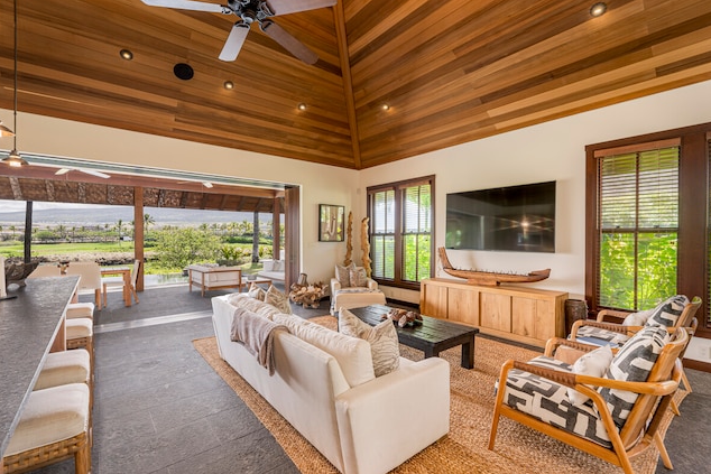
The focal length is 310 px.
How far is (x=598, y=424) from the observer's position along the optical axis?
1726mm

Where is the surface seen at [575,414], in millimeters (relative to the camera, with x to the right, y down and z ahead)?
(1278, 1028, 1810)

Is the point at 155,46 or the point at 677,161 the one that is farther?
the point at 155,46

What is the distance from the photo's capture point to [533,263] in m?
4.53

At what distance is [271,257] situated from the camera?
11.9 m

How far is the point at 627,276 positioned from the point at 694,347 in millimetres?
895

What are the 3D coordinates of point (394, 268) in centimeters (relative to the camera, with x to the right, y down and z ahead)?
(82, 67, 665)

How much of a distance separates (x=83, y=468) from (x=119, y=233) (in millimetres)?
9733

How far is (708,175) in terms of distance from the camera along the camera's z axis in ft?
10.5

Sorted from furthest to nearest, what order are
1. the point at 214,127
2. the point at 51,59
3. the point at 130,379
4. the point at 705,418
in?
the point at 214,127 > the point at 51,59 > the point at 130,379 > the point at 705,418

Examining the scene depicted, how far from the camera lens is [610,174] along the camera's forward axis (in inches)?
152

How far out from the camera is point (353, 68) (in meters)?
5.20

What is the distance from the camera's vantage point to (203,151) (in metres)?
5.32

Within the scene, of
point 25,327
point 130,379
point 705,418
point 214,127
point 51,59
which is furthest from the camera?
point 214,127

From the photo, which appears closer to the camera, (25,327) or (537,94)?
(25,327)

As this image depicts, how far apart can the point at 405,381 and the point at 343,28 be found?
486cm

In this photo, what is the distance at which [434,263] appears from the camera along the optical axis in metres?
5.83

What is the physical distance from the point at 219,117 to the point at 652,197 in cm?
597

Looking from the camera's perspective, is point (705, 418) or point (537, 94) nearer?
point (705, 418)

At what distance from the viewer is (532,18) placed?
343cm

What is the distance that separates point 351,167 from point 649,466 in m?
6.41

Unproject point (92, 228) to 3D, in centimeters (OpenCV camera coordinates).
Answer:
(-753, -25, 896)

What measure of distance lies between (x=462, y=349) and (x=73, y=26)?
5.63 metres
